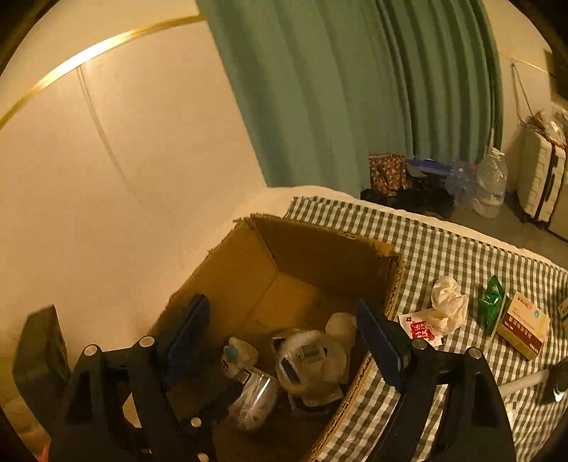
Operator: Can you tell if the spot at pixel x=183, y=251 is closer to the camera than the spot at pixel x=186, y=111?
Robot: No.
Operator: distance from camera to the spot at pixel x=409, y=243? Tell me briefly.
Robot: 33.9 cm or so.
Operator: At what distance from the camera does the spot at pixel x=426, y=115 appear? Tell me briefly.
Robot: 126.8 cm from the camera.
